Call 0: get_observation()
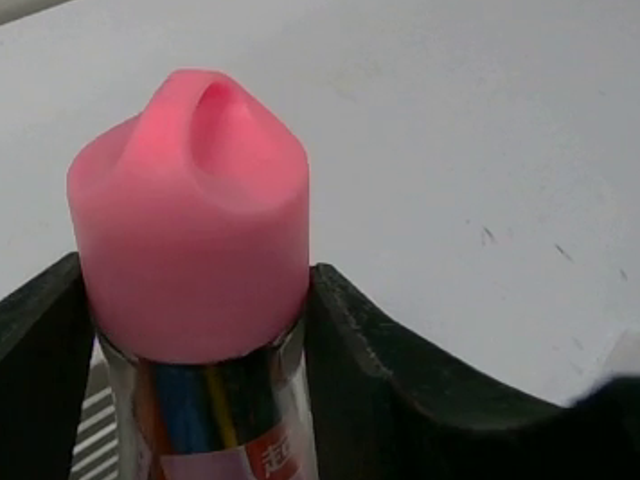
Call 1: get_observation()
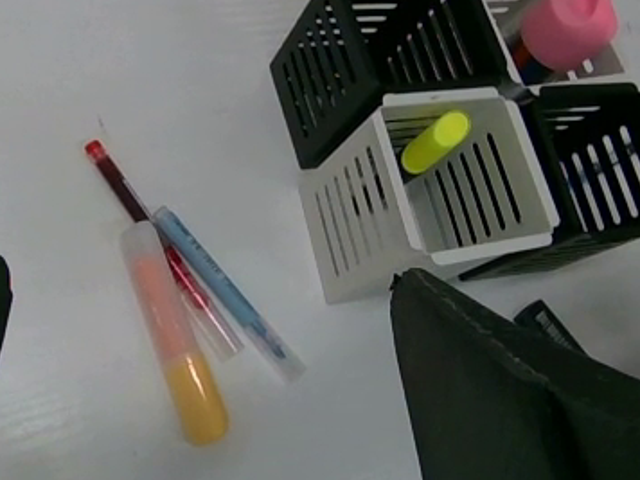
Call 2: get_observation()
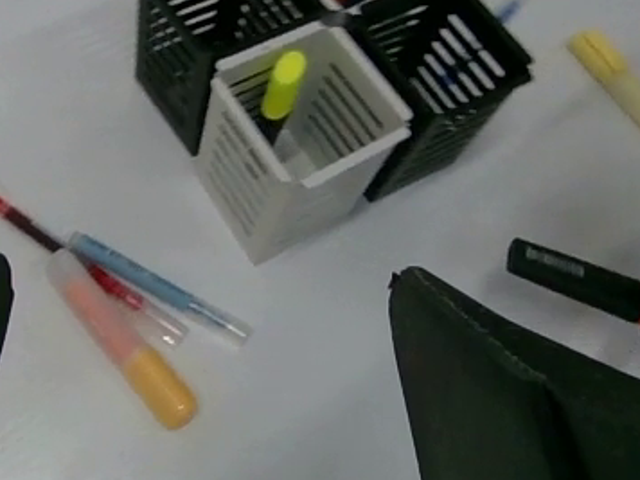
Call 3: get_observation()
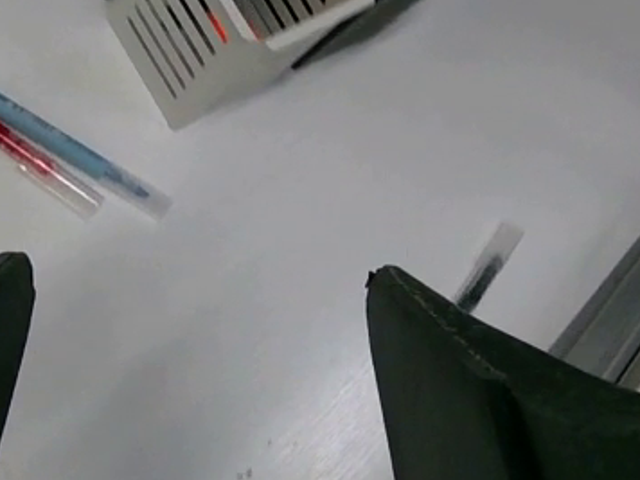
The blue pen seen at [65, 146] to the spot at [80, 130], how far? 1.6 cm
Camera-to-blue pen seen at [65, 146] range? 34.0 cm
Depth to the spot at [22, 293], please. 14.0 cm
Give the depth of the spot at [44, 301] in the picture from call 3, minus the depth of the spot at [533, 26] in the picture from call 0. -17.0 cm
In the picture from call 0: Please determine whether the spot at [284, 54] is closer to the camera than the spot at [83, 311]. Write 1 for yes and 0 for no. 0
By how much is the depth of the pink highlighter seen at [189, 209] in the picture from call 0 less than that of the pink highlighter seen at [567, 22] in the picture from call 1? 26.5 cm
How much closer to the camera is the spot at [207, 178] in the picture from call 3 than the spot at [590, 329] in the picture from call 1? 10.0 cm
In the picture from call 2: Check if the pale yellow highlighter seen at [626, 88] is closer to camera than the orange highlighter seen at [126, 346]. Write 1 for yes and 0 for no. 0
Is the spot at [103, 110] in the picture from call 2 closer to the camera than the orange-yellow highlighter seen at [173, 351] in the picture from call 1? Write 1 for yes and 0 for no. 0
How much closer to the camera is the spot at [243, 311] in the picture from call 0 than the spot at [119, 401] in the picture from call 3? 20.6 cm
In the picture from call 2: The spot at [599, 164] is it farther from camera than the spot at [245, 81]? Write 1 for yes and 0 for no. 1
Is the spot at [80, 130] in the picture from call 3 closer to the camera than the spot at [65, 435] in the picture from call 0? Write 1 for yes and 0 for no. 0
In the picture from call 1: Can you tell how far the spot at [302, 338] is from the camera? 40.3 cm
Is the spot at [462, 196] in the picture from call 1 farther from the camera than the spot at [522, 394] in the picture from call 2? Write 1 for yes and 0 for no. 1
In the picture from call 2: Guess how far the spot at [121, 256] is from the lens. 41.0 cm
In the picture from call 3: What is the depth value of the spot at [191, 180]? 37.9 cm
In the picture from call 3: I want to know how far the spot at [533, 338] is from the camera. 48.1 cm
